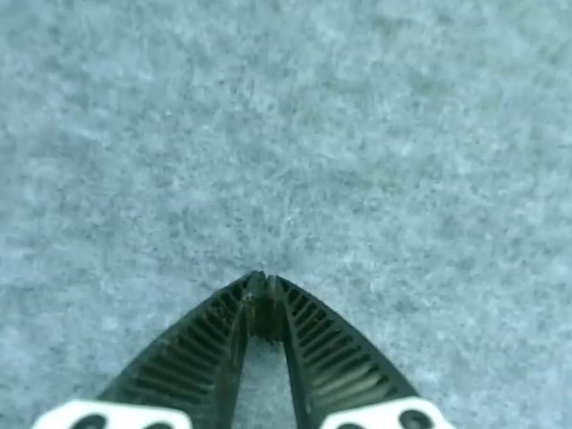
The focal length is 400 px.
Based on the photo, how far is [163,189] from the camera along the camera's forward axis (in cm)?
13.1

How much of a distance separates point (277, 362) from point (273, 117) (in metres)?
0.079

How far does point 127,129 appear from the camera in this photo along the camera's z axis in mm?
131

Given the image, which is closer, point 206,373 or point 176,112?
point 206,373

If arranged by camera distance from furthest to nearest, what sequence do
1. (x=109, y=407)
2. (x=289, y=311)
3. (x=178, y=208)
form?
(x=178, y=208) → (x=289, y=311) → (x=109, y=407)

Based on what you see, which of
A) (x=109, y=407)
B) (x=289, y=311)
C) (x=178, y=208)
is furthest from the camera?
(x=178, y=208)

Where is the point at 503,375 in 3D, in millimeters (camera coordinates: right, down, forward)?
(67, 52, 131)

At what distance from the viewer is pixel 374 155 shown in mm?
132

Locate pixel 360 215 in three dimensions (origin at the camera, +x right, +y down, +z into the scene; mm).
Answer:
(21, 0, 132)

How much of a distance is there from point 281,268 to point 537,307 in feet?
0.275

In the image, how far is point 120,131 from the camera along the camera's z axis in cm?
13.0

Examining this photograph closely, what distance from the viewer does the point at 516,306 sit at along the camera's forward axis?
0.429 ft

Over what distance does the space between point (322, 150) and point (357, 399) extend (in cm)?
7.7

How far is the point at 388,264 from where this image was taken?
0.132 meters

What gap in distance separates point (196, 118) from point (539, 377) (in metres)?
0.139

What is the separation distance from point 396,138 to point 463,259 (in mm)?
45

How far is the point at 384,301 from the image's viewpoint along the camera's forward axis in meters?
0.131

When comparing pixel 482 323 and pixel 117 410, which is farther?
pixel 482 323

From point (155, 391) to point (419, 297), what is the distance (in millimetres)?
84

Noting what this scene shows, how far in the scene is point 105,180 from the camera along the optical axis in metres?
0.130

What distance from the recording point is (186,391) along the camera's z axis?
0.085 meters

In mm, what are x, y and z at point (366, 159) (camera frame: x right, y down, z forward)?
(23, -18, 133)
